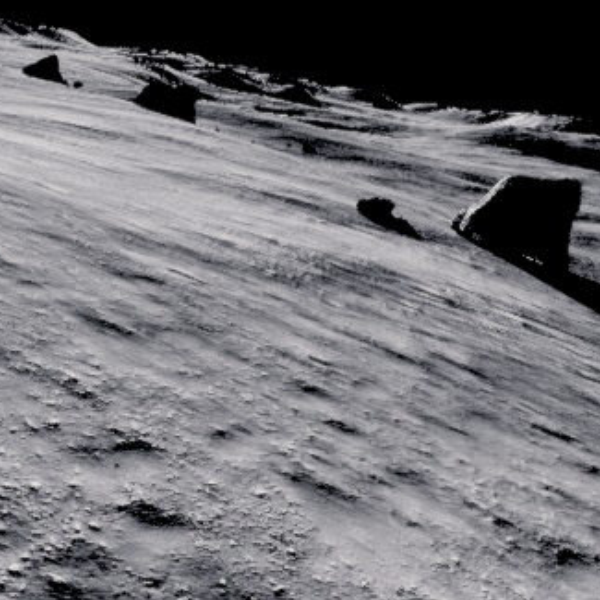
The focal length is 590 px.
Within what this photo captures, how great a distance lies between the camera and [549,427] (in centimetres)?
1292

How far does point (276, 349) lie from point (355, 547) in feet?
16.0

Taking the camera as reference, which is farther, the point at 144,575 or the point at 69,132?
the point at 69,132

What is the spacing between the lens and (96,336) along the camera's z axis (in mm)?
8156

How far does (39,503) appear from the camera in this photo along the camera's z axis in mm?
4766

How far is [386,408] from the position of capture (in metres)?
10.3

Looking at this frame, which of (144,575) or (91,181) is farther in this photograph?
(91,181)

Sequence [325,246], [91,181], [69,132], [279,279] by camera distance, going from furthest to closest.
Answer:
1. [69,132]
2. [325,246]
3. [91,181]
4. [279,279]

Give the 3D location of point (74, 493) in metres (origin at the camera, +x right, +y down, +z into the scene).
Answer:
(-2.06, 1.77, 5.08)

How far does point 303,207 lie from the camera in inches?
1415

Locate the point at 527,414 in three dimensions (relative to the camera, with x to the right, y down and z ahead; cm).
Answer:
(471, 247, 1313)

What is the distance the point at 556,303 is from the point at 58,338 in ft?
99.2

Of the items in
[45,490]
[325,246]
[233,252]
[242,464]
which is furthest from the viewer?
[325,246]

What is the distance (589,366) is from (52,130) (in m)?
36.8

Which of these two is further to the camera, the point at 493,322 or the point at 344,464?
the point at 493,322

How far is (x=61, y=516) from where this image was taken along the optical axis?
15.6ft

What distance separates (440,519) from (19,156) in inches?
827

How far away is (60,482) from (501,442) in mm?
8302

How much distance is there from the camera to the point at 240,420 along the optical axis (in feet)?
25.6

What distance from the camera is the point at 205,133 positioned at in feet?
240

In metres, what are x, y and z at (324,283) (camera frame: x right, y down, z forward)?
(0.61, -0.45, 17.82)

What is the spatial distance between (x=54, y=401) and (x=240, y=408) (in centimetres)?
270

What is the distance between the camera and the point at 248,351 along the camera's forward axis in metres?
10.1
